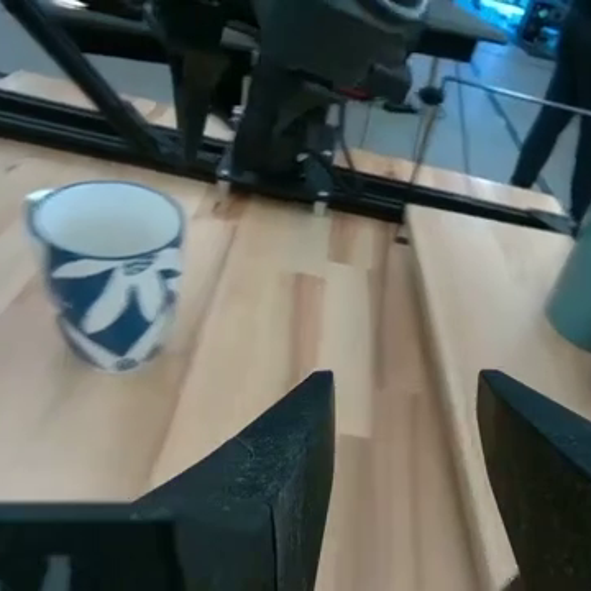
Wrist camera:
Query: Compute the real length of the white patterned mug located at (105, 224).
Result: ~12.4 centimetres
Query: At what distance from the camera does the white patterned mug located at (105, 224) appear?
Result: ~35.0 centimetres
